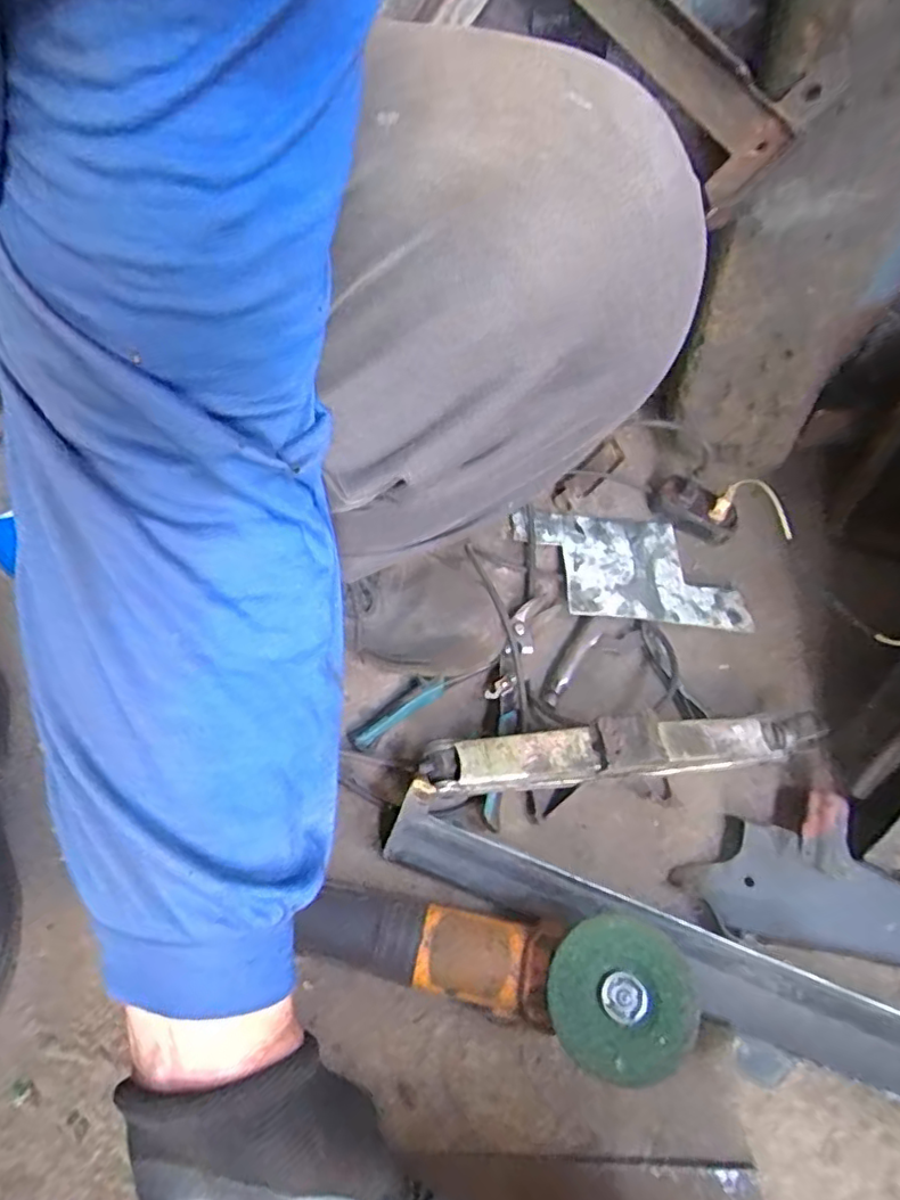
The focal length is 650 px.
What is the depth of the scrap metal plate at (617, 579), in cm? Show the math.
Endpoints: (510, 518), (753, 629)
Actual size ≈ 28.5 cm
Size in the image = √((753 − 510)² + (629 − 518)²) = 267 px
Depth = focal length × actual size / size in the image = 650 × 28.5 / 267 = 69.4 cm
